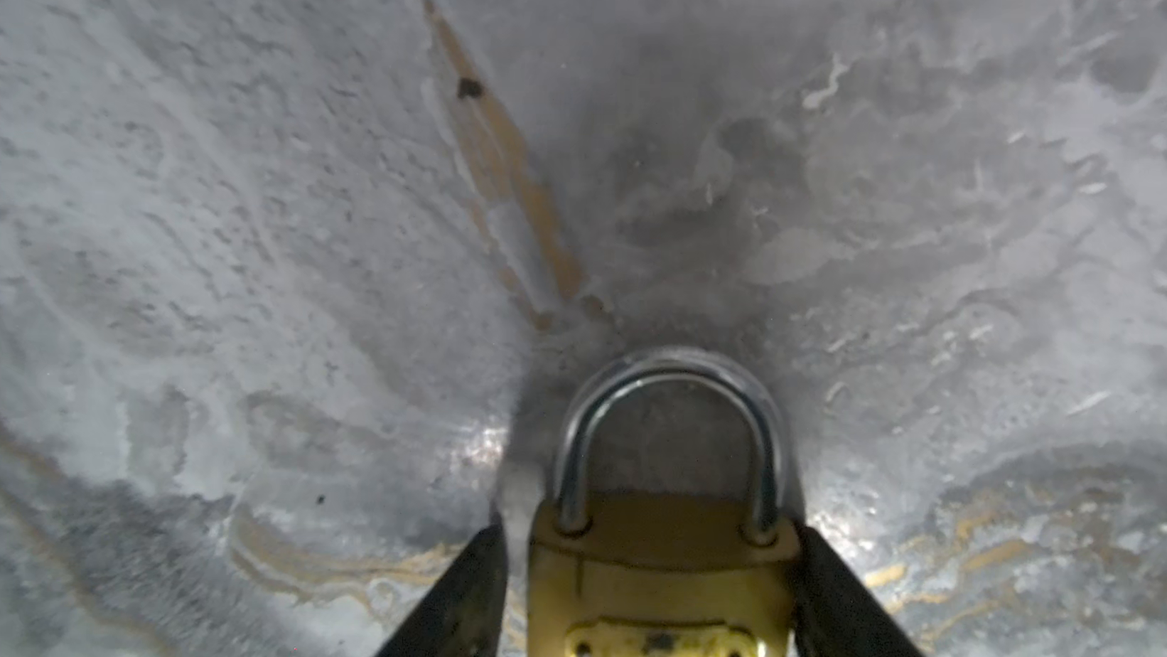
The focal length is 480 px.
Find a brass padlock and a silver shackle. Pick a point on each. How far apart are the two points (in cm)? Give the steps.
Brass padlock: at (658, 574), depth ≈ 7.7 cm
Silver shackle: at (644, 367), depth ≈ 8.4 cm
Gap in the image plane ≈ 3.1 cm
Depth gap = 8.4 − 7.7 = 0.7 cm
Straight-line distance = √(gap in the image plane² + depth gap²) = √(3.1² + 0.7²) = 3.2 cm
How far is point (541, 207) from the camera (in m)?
0.081
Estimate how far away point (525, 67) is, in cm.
7.6
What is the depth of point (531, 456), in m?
0.092
